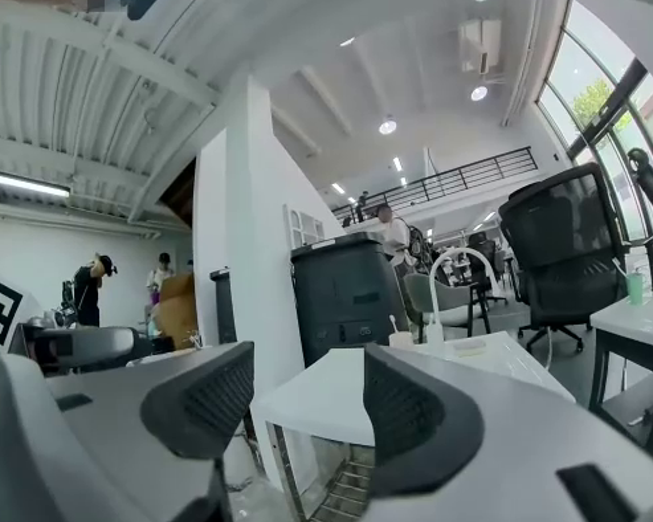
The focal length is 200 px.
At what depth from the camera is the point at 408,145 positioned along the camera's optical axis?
503.1 cm

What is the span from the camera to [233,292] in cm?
90.5

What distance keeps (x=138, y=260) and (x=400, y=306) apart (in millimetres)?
4366

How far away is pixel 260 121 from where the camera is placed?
3.438 feet

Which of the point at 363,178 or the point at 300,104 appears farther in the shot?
the point at 363,178

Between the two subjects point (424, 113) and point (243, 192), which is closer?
point (243, 192)

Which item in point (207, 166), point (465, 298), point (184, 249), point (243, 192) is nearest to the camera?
point (243, 192)

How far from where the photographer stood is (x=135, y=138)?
1.406 m

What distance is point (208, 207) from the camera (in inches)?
62.00

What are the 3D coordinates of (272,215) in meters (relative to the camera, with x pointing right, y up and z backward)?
(-0.280, 0.237, -1.000)

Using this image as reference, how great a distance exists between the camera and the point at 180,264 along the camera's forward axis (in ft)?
11.475

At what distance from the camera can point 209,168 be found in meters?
1.651

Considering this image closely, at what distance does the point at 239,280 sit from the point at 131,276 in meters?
3.664

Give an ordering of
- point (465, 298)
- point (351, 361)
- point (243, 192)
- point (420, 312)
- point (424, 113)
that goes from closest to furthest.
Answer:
1. point (351, 361)
2. point (243, 192)
3. point (465, 298)
4. point (420, 312)
5. point (424, 113)

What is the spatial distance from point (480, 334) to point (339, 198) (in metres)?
5.584

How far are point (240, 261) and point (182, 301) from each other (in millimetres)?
1053

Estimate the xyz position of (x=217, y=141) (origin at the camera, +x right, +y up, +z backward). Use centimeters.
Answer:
(-113.8, 127.4, -174.9)

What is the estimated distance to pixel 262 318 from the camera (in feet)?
2.697

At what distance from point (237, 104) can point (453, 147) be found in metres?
6.078

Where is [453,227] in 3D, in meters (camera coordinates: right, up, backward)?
(3.759, 0.957, -5.417)

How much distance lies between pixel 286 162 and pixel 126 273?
3.540 meters

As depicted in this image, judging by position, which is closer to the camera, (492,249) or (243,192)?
(243,192)

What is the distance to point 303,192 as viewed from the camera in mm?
3085
